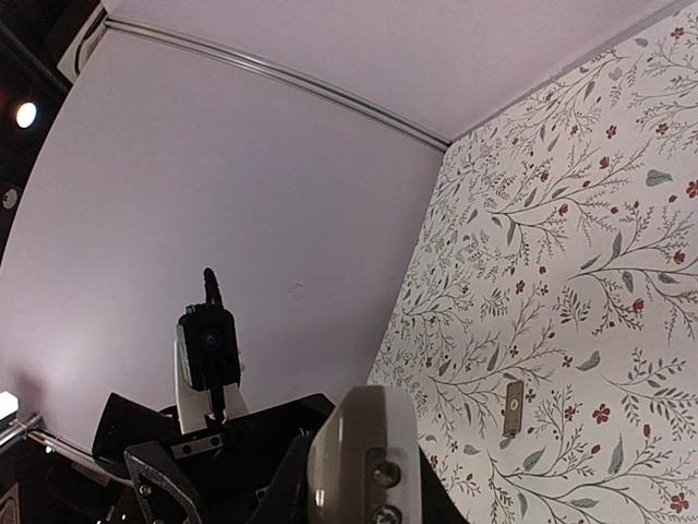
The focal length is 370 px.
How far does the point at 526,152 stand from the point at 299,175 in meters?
0.49

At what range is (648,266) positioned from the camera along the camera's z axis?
0.24 metres

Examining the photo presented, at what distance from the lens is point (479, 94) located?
632mm

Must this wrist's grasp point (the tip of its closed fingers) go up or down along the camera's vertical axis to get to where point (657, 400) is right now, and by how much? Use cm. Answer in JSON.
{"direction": "down", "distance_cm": 4.9}

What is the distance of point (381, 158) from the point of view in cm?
85.1

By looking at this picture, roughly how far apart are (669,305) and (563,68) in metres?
0.40

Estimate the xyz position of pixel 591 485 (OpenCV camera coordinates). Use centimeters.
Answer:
(18.9, 17.6, 21.3)

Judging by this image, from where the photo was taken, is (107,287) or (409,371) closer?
(409,371)

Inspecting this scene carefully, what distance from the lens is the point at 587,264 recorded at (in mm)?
317

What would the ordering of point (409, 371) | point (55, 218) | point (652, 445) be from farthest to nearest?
point (55, 218), point (409, 371), point (652, 445)

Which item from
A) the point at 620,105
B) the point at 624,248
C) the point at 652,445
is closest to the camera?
the point at 652,445

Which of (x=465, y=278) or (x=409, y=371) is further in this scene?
(x=409, y=371)

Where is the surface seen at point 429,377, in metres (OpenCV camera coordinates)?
(0.118, 0.176, 0.539)

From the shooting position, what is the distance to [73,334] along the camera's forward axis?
673 mm

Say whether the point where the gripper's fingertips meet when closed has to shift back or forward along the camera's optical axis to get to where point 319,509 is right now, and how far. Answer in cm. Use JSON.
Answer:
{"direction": "back", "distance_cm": 3.8}

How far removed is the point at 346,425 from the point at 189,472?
188 mm

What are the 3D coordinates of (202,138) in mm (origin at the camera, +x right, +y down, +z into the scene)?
(-332, -273, 757)

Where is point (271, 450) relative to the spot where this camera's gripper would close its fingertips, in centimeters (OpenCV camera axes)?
(-5.3, 7.1, 12.5)

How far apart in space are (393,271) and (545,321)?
0.51 meters

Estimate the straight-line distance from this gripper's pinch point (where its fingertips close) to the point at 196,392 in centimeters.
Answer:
17.4

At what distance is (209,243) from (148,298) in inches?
7.18

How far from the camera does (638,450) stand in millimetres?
190

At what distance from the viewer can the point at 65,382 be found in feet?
2.17

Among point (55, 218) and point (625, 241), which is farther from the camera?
point (55, 218)

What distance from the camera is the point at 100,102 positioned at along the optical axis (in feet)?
2.28

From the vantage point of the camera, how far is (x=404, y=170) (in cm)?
86.3

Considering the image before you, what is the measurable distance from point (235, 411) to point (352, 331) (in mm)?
594
